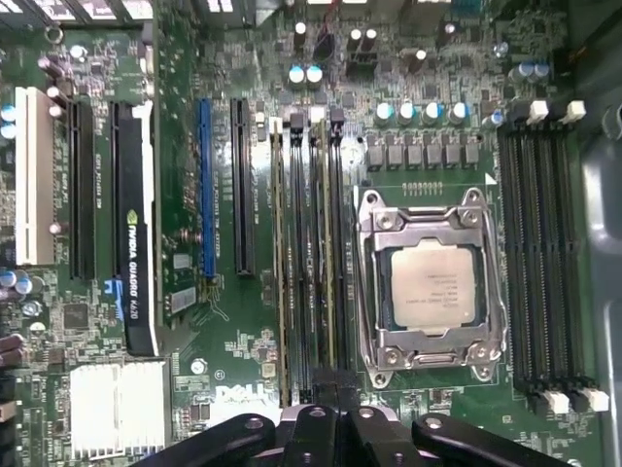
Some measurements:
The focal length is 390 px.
Question: Would the spot at [269, 378] be farther from the viewpoint than the spot at [174, 448]? (yes/no)
Answer: Yes

Question: How far from the camera would you say the processor socket at [431, 284] is? In inches, please.
Answer: 7.8 inches

Question: What distance is the spot at [441, 326] from the camera at? In inches, please.
Answer: 7.8 inches

Question: Could you work out the distance between the spot at [462, 117] and the processor socket at [431, 284]? In inches, please.
Answer: 3.5 inches

Question: How far does the spot at [462, 117] lie from the point of view of this shot? In inches, please.
Answer: 8.0 inches

Question: Compute the depth of the spot at [356, 333] in camera coordinates. In inches, please.
Answer: 7.8 inches

